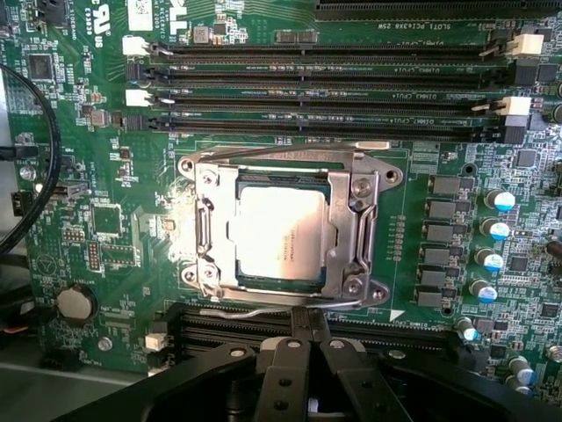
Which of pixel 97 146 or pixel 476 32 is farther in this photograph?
pixel 97 146

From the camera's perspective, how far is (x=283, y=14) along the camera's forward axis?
0.472ft

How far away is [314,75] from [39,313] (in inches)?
7.56

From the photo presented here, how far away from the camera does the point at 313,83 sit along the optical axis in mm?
145

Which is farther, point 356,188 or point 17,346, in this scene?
point 17,346

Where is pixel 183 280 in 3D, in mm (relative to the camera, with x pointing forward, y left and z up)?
(178, 50, -34)

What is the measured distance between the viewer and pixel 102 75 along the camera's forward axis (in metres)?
0.16

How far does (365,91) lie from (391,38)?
23 mm

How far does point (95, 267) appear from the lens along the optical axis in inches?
7.29

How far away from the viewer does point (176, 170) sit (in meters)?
0.17

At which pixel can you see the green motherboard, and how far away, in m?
(114, 176), 0.172 m

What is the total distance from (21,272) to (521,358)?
0.28 meters

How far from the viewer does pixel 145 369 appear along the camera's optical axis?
0.20m

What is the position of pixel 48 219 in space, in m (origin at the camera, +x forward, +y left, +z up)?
(0.183, 0.124, -0.002)

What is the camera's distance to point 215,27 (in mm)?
149

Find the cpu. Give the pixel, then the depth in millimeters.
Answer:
(278,230), 157 millimeters

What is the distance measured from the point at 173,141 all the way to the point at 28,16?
0.292 feet

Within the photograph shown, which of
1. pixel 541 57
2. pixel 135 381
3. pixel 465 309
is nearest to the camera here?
pixel 541 57

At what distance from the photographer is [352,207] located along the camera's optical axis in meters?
0.15
